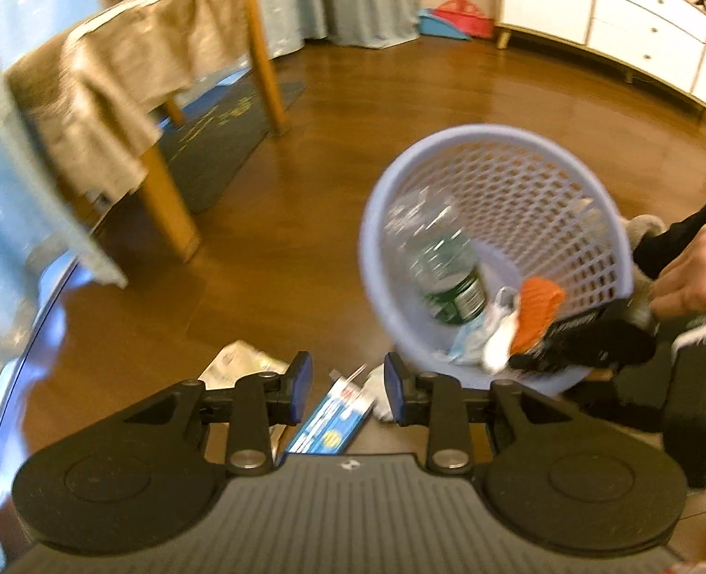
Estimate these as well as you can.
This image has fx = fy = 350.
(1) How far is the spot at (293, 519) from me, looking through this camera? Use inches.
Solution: approx. 1.8 inches
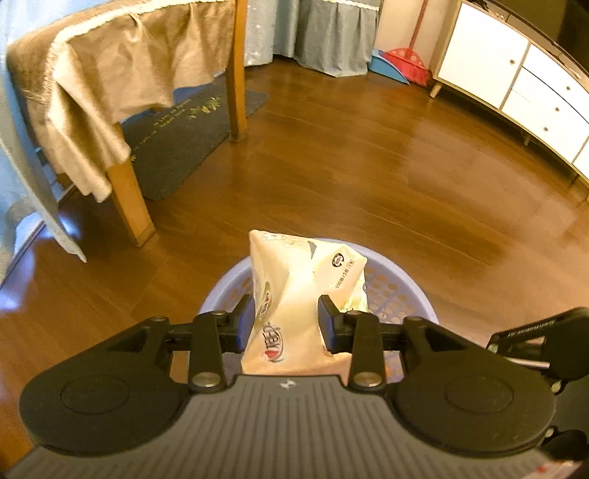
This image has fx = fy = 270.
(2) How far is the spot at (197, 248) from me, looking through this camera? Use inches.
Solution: approx. 19.6 inches
